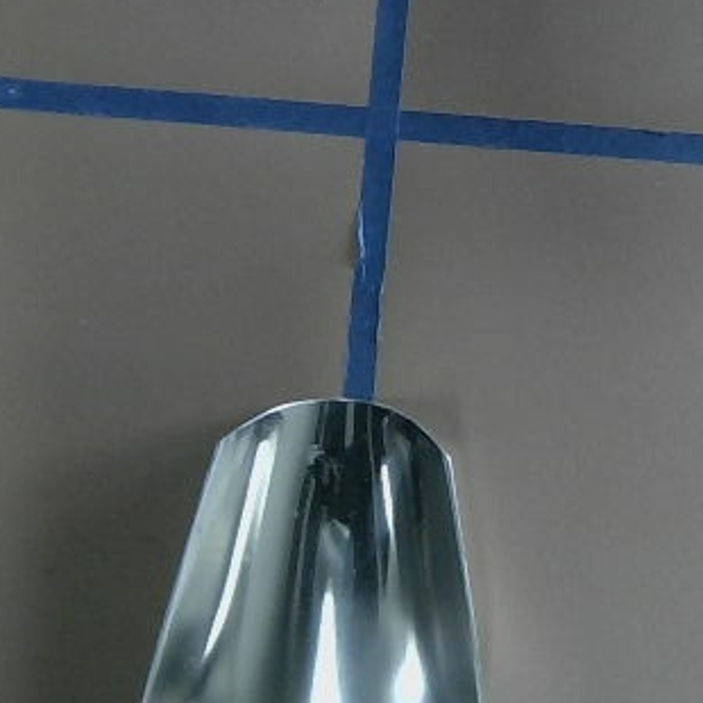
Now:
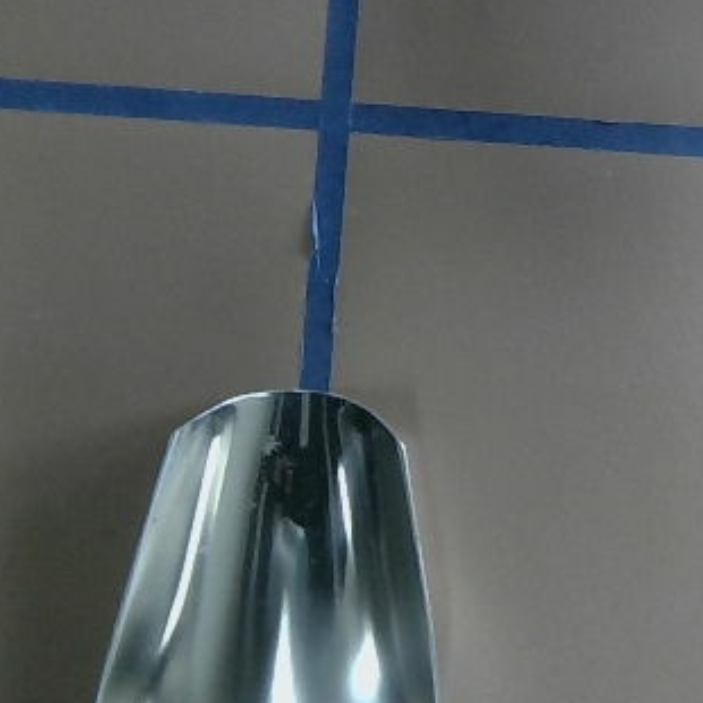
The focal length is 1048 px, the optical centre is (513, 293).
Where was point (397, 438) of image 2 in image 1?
[442, 449]
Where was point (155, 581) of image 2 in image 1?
[199, 590]
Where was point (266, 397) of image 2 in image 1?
[311, 406]
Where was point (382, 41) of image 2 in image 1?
[430, 48]
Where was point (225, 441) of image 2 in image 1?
[270, 449]
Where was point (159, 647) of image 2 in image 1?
[203, 657]
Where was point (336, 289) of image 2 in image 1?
[382, 297]
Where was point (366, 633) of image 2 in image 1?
[409, 645]
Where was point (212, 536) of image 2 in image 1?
[256, 545]
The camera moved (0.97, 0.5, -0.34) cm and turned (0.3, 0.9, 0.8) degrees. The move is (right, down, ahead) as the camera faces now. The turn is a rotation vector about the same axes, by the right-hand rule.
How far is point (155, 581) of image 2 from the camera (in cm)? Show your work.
Same point in image 1: (199, 590)
Lens distortion: small
Without the rotation = (199, 590) rotated by (-0.3, -0.9, -0.8) degrees = (185, 602)
Disparity in x = 185 - 155 = 30 px
Pixels from centre = 185 - 513 = -328 px
Depth = (focal length * move right - pixels from centre * move ahead) / disparity = (1048 * 0.97 - (-328) * (-0.34)) / 30 = (1016.56 - 111.52) / 30 = 905.04 / 30 = 30.2 cm
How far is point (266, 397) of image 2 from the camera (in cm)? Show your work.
Same point in image 1: (311, 406)
Lens distortion: small
Without the rotation = (311, 406) rotated by (-0.3, -0.9, -0.8) degrees = (295, 415)
Disparity in x = 295 - 266 = 29 px
Pixels from centre = 295 - 513 = -218 px
Depth = (focal length * move right - pixels from centre * move ahead) / disparity = (1048 * 0.97 - (-218) * (-0.34)) / 29 = (1016.56 - 74.12) / 29 = 942.44 / 29 = 32.5 cm
